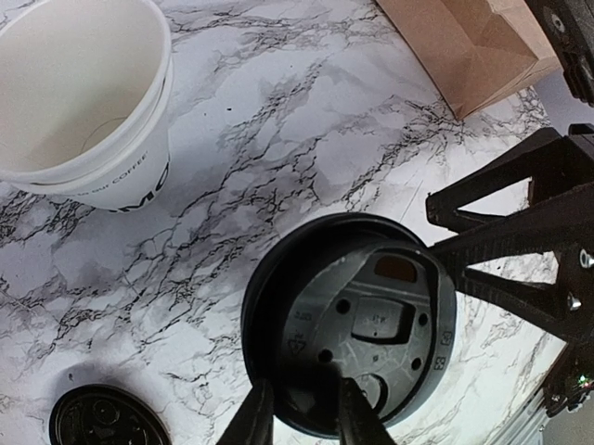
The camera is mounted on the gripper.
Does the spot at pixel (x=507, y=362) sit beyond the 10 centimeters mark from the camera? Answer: Yes.
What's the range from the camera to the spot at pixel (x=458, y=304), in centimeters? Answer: Its depth is about 25.7 centimeters.
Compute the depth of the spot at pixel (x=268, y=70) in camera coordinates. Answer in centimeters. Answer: 24.0 centimeters, roughly.
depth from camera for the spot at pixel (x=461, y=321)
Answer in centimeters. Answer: It's roughly 25.6 centimeters from the lens.
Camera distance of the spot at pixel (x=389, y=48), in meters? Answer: Roughly 0.284 meters.
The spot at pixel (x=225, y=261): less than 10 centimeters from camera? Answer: No.
